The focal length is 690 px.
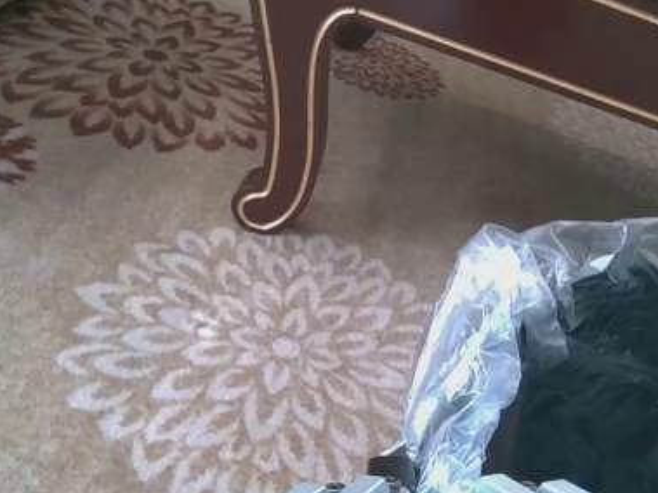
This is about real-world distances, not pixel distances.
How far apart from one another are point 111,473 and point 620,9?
640 mm

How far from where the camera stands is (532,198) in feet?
3.803

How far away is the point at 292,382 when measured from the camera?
0.718m

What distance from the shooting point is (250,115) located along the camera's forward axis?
1.128m

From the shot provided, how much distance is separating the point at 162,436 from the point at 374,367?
24.6 centimetres

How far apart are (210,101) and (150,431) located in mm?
638

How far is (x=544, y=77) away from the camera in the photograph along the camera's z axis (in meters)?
0.718

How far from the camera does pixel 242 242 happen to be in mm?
879

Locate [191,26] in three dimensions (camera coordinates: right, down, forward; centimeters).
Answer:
(-25.0, -40.1, 132.4)

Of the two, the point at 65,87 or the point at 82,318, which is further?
the point at 65,87

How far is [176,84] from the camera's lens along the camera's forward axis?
1.145m

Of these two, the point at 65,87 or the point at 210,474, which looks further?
the point at 65,87

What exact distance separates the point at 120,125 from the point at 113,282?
323 mm

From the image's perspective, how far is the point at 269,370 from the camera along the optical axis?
0.724 meters

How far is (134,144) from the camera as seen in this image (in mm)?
982

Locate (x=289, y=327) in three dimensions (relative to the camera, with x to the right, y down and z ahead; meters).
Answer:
(-0.045, 0.093, 0.780)

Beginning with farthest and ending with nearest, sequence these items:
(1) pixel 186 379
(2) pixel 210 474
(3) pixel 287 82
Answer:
(3) pixel 287 82
(1) pixel 186 379
(2) pixel 210 474

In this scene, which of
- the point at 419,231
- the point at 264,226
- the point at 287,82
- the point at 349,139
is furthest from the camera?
the point at 349,139

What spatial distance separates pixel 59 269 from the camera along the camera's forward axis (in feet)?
2.510

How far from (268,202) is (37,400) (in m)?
0.366

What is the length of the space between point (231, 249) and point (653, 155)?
1035mm

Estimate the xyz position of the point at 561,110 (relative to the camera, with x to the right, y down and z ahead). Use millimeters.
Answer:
(515, -301, 1511)

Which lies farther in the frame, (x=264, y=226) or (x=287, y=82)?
(x=264, y=226)
